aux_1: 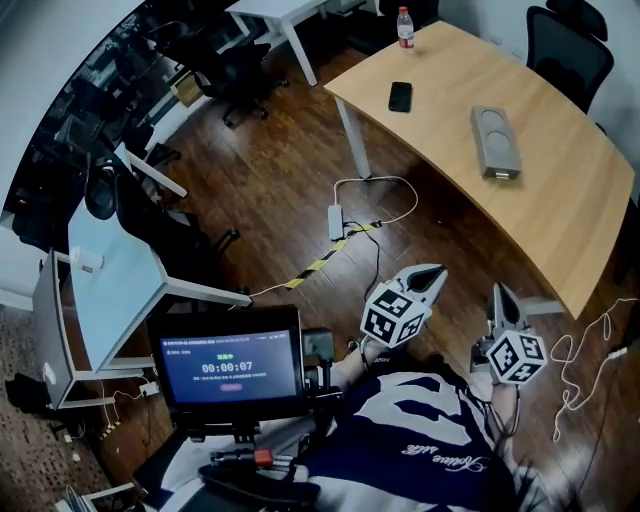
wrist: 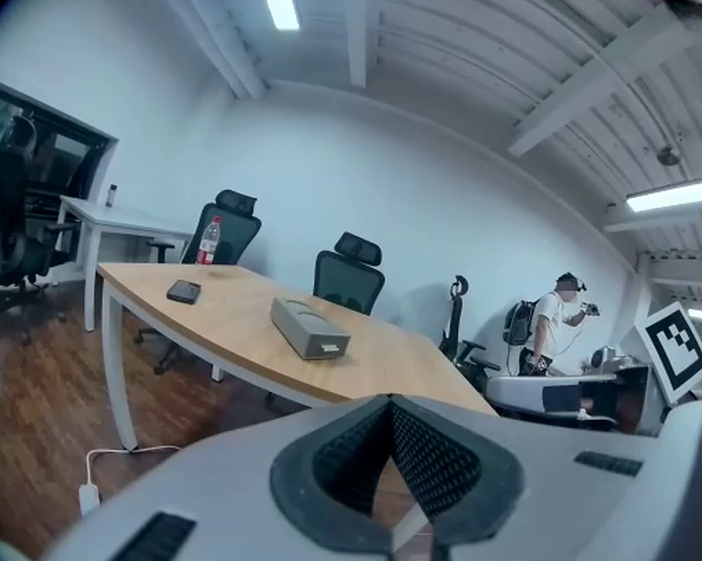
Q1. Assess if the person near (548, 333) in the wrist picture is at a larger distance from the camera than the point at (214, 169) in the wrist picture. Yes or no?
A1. no

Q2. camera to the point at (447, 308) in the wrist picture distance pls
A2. 1.92m

